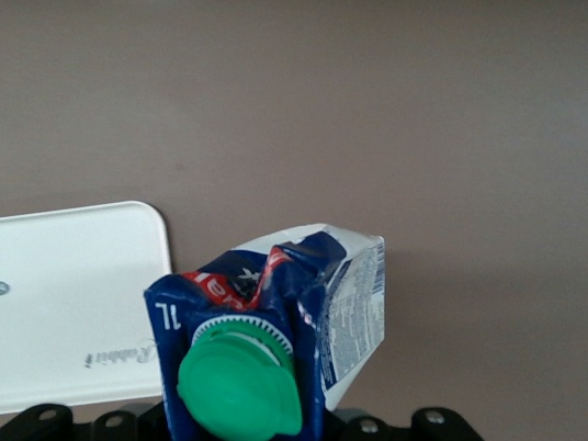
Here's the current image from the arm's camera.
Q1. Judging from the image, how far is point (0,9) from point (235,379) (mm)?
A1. 543

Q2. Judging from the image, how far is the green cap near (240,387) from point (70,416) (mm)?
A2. 47

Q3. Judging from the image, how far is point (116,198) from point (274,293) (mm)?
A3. 403

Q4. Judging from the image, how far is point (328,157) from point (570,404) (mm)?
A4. 400

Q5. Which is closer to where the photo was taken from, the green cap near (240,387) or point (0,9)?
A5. green cap near (240,387)

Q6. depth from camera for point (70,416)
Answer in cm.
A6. 10.9

